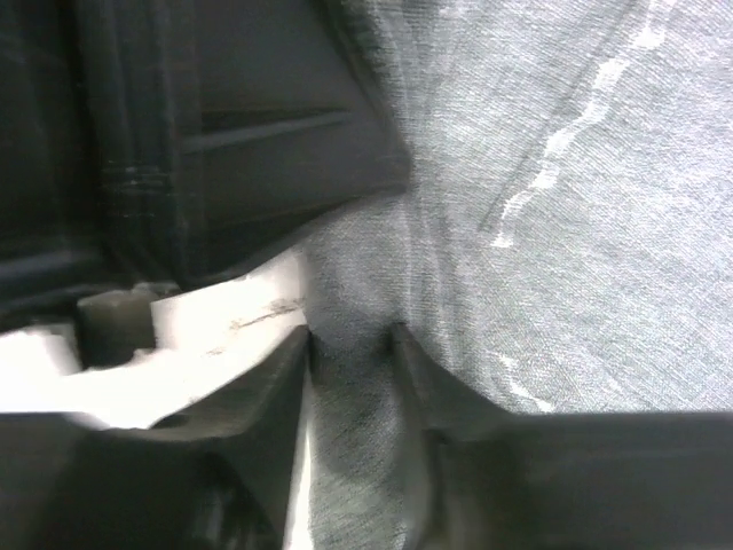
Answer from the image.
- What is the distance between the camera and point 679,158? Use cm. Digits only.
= 14.3
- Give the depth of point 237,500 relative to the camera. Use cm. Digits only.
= 6.0
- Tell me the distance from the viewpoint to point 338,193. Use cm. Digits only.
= 10.1
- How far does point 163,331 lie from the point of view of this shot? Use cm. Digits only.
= 14.0
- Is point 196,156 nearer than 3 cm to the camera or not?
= No.
